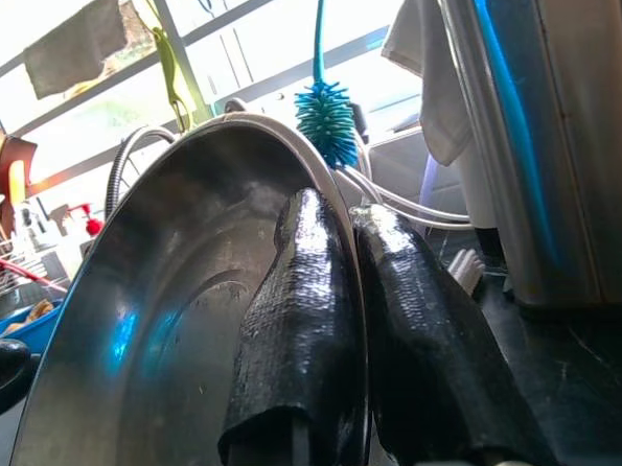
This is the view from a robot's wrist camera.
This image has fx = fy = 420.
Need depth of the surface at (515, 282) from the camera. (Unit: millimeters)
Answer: 291 millimeters
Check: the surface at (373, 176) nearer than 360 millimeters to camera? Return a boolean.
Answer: False
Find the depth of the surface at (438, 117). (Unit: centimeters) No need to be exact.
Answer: 31 centimeters
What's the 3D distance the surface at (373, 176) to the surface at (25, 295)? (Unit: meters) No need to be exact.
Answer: 0.73 meters
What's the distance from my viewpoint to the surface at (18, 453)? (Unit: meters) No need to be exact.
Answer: 0.18 meters
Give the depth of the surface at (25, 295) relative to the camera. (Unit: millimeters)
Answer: 844 millimeters
